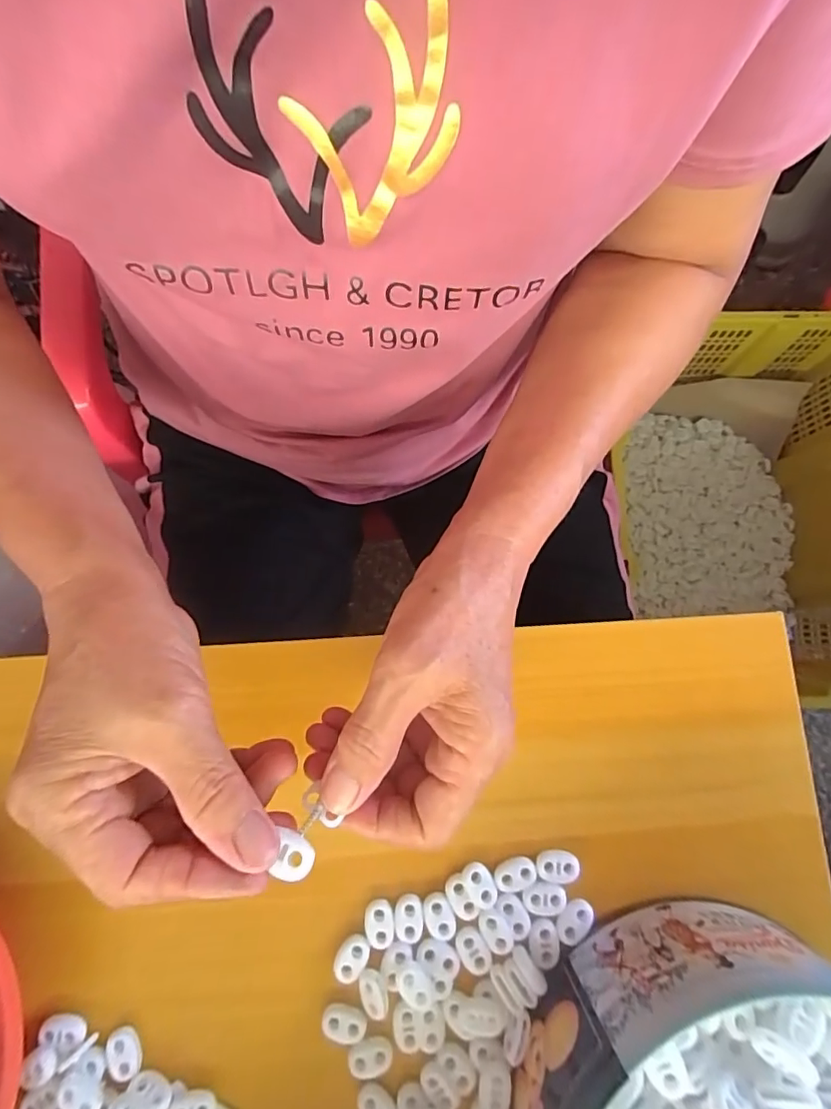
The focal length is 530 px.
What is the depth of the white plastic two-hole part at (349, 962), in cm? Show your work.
Opposite edges: (365, 937), (336, 980)
Real size ≈ 2.7 cm
Size in pixels = sqrt((365 - 336)^2 + (980 - 937)^2) = 52 px
Distance from the camera = focal length * real size / size in pixels = 530 * 2.7 / 52 = 27.5 cm
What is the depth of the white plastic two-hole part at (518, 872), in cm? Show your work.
Opposite edges: (493, 875), (537, 875)
Real size ≈ 2.3 cm
Size in pixels = 537 - 493 = 44 px
Distance from the camera = focal length * real size / size in pixels = 530 * 2.3 / 44 = 27.7 cm
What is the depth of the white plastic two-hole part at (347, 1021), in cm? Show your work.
Opposite edges: (321, 1024), (367, 1024)
Real size ≈ 2.4 cm
Size in pixels = 367 - 321 = 46 px
Distance from the camera = focal length * real size / size in pixels = 530 * 2.4 / 46 = 27.7 cm
